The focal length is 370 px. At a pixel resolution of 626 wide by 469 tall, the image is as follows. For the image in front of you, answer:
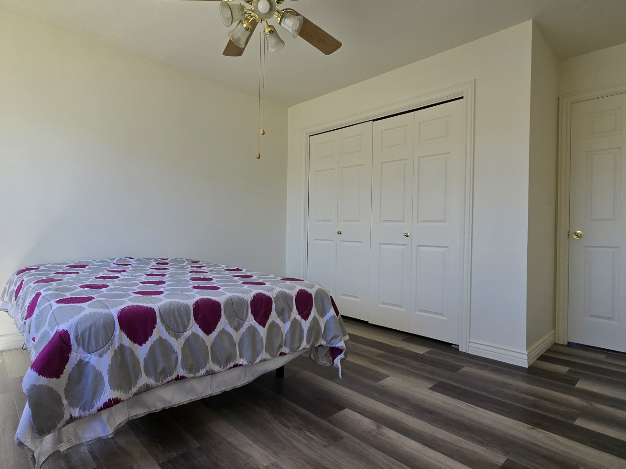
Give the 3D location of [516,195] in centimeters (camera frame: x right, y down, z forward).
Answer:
(141, -27, 259)

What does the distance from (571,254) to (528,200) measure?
35.0 inches

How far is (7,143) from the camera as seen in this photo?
257 centimetres

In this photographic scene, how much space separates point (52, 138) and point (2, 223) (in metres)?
0.71

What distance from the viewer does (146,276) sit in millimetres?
2185

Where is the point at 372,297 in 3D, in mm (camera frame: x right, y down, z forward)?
(568, 612, 3569)

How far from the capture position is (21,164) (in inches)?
104

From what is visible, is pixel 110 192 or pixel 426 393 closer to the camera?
pixel 426 393

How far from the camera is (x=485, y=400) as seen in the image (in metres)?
1.98

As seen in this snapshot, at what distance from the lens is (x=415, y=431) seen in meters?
1.66

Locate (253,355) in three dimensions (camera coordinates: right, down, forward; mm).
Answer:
(-273, 556, 1686)

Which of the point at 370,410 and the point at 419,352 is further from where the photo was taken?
the point at 419,352

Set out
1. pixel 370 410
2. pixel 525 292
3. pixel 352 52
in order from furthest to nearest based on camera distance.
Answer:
pixel 352 52 → pixel 525 292 → pixel 370 410

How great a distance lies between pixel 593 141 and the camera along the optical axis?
9.61 ft

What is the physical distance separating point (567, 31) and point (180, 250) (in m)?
3.53

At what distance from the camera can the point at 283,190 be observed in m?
4.35

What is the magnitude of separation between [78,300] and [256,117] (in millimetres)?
3041

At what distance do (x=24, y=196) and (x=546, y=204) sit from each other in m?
3.87

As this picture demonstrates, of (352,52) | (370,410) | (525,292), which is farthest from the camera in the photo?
(352,52)

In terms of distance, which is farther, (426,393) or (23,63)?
(23,63)

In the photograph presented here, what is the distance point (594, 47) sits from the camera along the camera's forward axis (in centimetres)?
286

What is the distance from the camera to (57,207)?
278cm

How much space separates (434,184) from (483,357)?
1.38 meters
